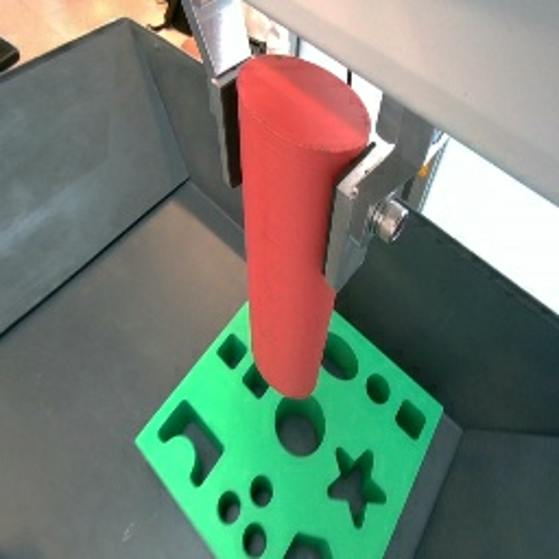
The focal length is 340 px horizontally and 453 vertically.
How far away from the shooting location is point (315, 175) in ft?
0.395

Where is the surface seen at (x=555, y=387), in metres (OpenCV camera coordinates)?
(0.270, 0.078, 0.323)

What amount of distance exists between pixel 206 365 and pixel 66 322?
0.218 meters

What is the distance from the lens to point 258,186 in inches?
5.25

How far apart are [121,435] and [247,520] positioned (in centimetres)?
17.5

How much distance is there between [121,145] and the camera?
0.525 m

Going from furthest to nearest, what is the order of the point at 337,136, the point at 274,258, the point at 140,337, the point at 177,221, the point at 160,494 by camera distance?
the point at 177,221
the point at 140,337
the point at 160,494
the point at 274,258
the point at 337,136

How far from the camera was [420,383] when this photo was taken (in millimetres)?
420

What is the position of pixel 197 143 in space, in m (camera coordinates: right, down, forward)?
(-0.119, -0.161, 0.536)

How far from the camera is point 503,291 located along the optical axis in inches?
12.82

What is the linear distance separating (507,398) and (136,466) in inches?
15.93

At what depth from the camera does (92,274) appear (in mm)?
491

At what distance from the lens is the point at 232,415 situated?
1.162ft

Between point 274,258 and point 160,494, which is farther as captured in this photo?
point 160,494

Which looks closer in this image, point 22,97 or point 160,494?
point 160,494

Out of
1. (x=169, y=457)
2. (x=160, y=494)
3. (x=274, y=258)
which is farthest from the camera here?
(x=160, y=494)

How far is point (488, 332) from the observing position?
1.141 feet

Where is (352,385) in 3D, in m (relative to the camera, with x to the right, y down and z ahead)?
(0.087, 0.087, 0.373)

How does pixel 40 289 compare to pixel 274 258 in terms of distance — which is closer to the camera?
pixel 274 258

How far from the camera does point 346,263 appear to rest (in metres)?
0.135

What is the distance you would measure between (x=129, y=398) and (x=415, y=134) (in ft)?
1.330

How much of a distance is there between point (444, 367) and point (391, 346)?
0.063 meters

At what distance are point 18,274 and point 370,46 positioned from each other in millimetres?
520
